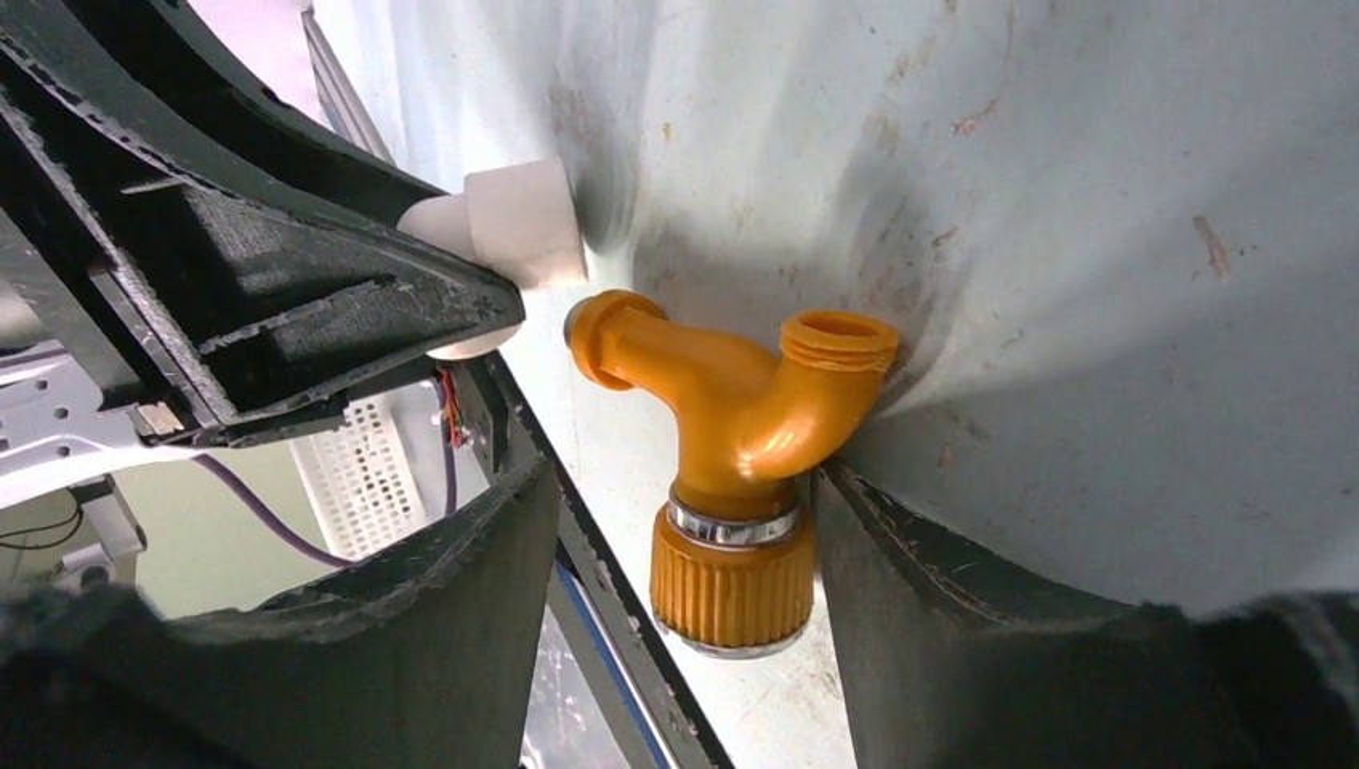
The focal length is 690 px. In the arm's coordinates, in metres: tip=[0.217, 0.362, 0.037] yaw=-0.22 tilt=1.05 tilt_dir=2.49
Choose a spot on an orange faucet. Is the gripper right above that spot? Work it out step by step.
Orange faucet: pixel (766, 409)
Where the gripper would land: (682, 467)
Error right in the picture ≈ 0.018 m
Error up in the picture ≈ 0.021 m
Picture right, in the arm's axes = (cos(yaw), sin(yaw)) = (cos(-0.22), sin(-0.22)) = (0.976, -0.218)
Picture up, in the arm's axes = (-sin(yaw), cos(yaw)) = (0.218, 0.976)
Move = error right × picture right + error up × picture up = 0.018 × (0.976, -0.218) + 0.021 × (0.218, 0.976) = (0.022, 0.017) m
New position = tip + move = (0.217, 0.362) + (0.022, 0.017) = (0.239, 0.379) m
Distance to move = √(0.022² + 0.017²) = 0.028 m
Lined up (within 0.02 m)? 0.028 ≥ 0.02, so no
